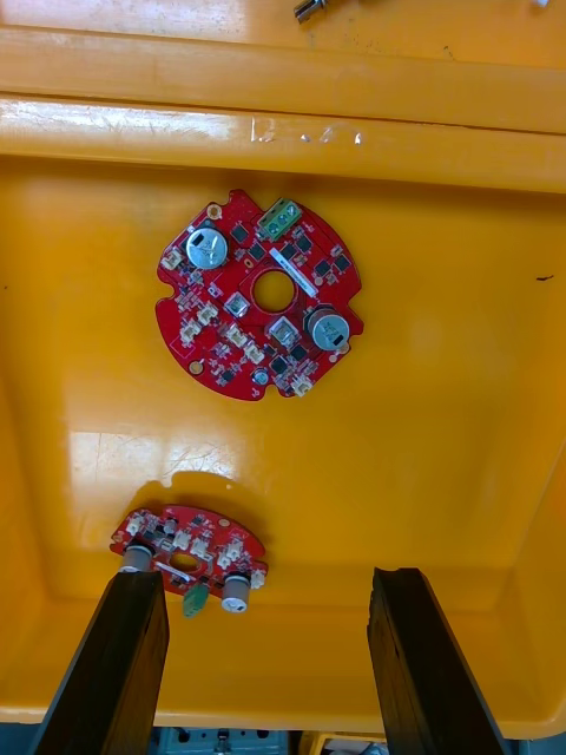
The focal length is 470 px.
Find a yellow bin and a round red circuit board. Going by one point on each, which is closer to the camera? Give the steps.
Yellow bin: pixel (445, 161), depth ≈ 13.3 cm
Round red circuit board: pixel (218, 328), depth ≈ 21.0 cm
Depths: 13.3 < 21.0
Closer: yellow bin
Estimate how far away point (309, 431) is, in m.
0.249
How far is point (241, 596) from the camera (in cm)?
27.5
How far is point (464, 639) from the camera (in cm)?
29.9
